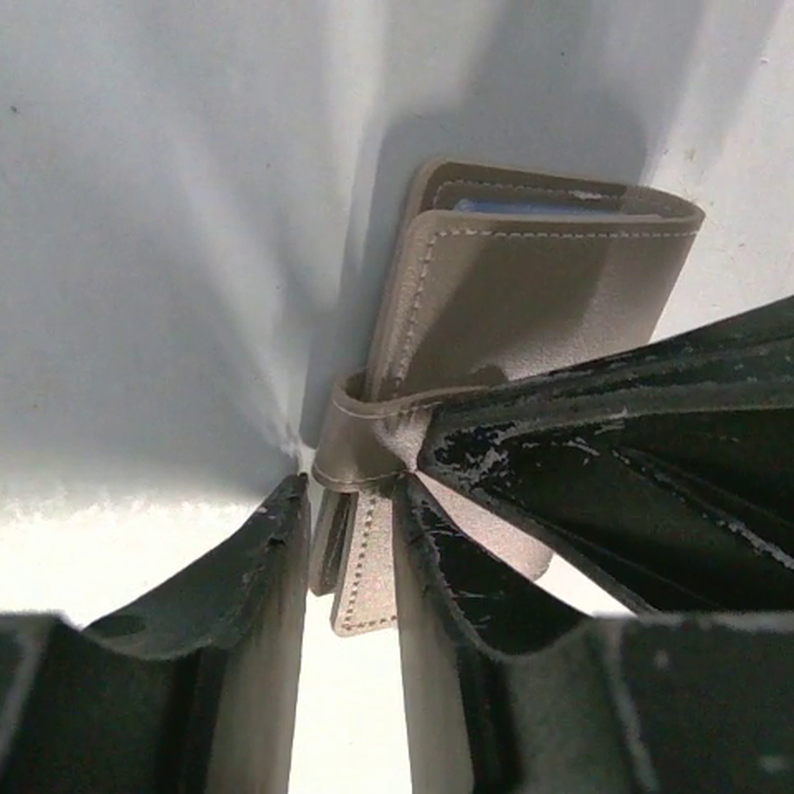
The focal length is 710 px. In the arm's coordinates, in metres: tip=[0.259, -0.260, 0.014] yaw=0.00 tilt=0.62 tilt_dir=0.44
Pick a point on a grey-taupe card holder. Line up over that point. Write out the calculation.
Grey-taupe card holder: pixel (541, 255)
Spot straight below the gripper: (346, 488)
Error right in the image ≈ 0.040 m
Error up in the image ≈ 0.046 m
Image right, in the arm's axes = (cos(yaw), sin(yaw)) = (cos(0.00), sin(0.00)) = (1.000, 0.000)
Image up, in the arm's axes = (-sin(yaw), cos(yaw)) = (0.000, 1.000)
Move = error right × image right + error up × image up = 0.040 × (1.000, 0.000) + 0.046 × (0.000, 1.000) = (0.040, 0.046) m
Target = tip + move = (0.259, -0.260) + (0.040, 0.046) = (0.299, -0.214) m
Distance to move = √(0.040² + 0.046²) = 0.061 m
Already lined up (within 0.02 m)? 0.061 ≥ 0.02, so no
